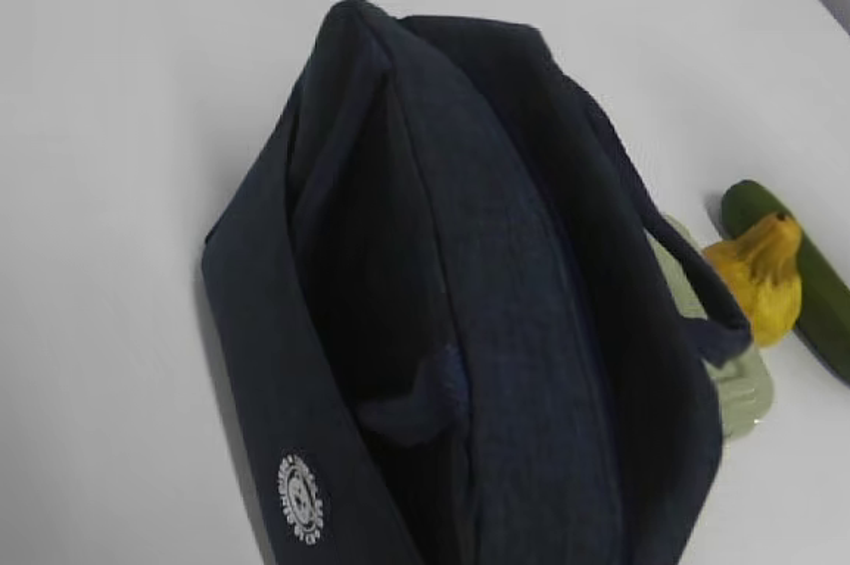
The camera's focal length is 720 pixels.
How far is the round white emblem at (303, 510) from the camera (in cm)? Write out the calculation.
Real span ~ 3.7 cm
Edge pixels: (286, 456), (315, 544)
Span in pixels = sqrt((315 - 286)**2 + (544 - 456)**2) = 93 px
Distance from the camera = focal length * real span / span in pixels = 720 * 3.7 / 93 = 28.6 cm
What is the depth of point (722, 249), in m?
0.504
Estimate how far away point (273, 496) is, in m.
0.311
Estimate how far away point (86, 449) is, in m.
0.333
